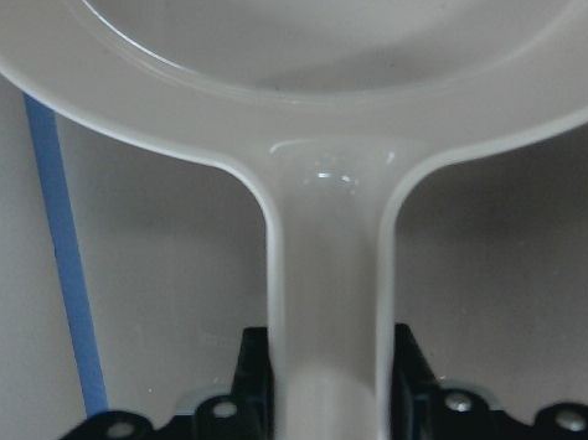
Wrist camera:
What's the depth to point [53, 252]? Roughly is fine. 22 centimeters
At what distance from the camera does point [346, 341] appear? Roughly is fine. 15 centimeters
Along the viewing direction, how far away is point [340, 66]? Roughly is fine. 19 centimeters
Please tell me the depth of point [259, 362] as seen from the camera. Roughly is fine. 14 centimeters
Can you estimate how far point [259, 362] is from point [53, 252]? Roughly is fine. 11 centimeters
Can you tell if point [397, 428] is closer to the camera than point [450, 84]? yep
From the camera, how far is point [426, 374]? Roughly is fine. 13 centimeters
